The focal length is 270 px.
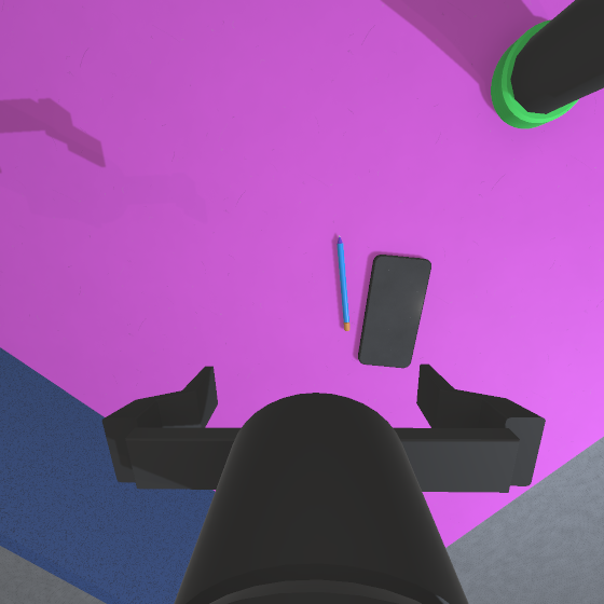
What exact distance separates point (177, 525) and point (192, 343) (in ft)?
1.137

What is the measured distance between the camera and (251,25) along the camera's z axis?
28.7 cm

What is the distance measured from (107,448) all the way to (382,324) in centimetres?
52.2

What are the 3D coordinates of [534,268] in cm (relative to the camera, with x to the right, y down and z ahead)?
(29.4, -4.3, 34.7)

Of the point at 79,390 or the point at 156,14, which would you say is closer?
the point at 156,14

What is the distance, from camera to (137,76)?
300mm

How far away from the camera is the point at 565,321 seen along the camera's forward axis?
365 mm

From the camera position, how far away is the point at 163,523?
0.460 metres

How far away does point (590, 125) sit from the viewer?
30.6cm

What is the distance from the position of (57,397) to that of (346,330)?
0.532 metres

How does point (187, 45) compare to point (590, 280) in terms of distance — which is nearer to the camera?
point (187, 45)

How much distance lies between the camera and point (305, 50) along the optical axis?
0.292 meters

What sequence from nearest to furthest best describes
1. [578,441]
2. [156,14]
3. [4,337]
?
[156,14] < [4,337] < [578,441]

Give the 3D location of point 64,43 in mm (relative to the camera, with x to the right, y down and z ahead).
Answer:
(-254, -276, 293)

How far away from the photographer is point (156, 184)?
0.328 m

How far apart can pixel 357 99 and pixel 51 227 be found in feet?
1.304

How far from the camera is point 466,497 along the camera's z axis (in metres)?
0.441
